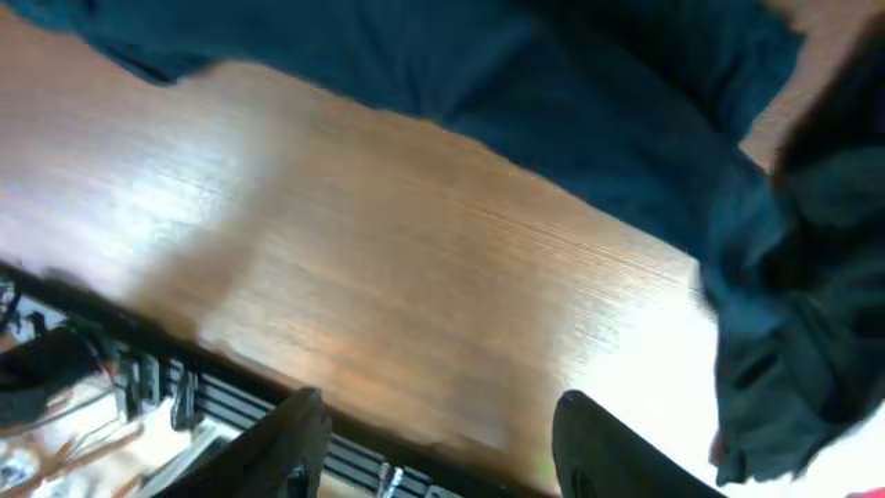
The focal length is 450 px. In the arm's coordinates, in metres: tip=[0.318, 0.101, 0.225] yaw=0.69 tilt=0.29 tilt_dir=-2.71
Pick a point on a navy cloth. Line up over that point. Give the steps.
Navy cloth: pixel (613, 90)
Where the gripper would land: (535, 182)
Offset right in the image ≈ 0.040 m
Offset up in the image ≈ 0.062 m
Image right, in the arm's axes = (cos(yaw), sin(yaw)) = (cos(0.69), sin(0.69)) = (0.771, 0.637)
Image up, in the arm's axes = (-sin(yaw), cos(yaw)) = (-0.637, 0.771)
Move = offset right × image right + offset up × image up = 0.040 × (0.771, 0.637) + 0.062 × (-0.637, 0.771) = (-0.009, 0.073) m
Goal = tip + move = (0.318, 0.101) + (-0.009, 0.073) = (0.309, 0.174) m
Distance to move = √((-0.009)² + 0.073²) = 0.074 m
Lined up already (within 0.02 m)? 0.074 ≥ 0.02, so no
